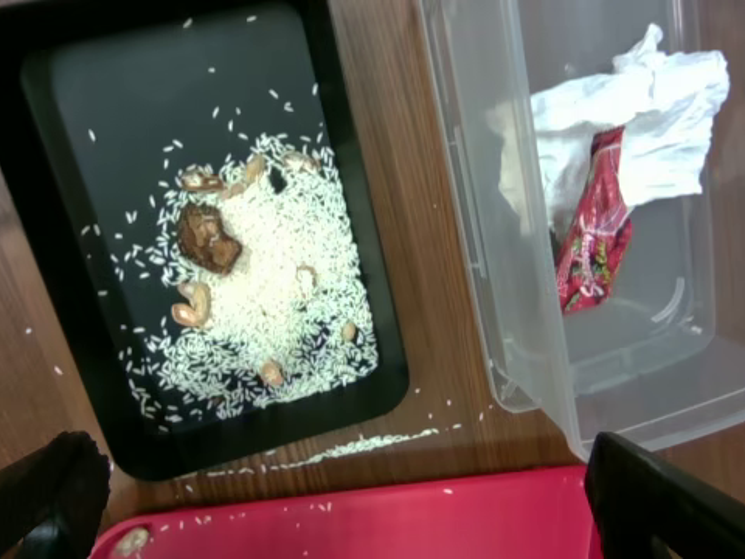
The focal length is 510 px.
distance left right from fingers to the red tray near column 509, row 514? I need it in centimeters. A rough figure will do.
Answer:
right by 13
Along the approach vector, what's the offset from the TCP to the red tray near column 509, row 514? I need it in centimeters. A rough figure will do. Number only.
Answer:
21
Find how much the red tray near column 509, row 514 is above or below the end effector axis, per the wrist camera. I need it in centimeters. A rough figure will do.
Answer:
down by 27
